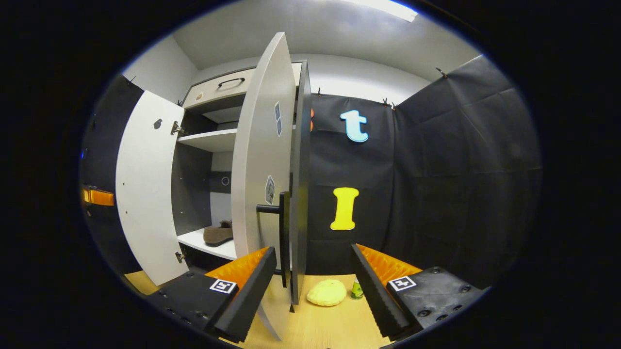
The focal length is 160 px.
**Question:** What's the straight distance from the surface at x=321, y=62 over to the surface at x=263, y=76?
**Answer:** approx. 1.679 metres

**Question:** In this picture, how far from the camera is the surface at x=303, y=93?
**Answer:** approx. 0.381 metres

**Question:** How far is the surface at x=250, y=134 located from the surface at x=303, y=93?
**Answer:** approx. 0.342 metres

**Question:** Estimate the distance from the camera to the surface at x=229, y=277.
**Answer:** approx. 0.075 metres

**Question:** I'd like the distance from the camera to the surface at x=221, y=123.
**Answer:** approx. 0.706 metres

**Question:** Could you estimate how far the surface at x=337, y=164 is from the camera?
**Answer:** approx. 0.990 metres

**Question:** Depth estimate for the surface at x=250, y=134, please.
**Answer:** approx. 0.131 metres

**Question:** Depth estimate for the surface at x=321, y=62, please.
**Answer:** approx. 1.197 metres

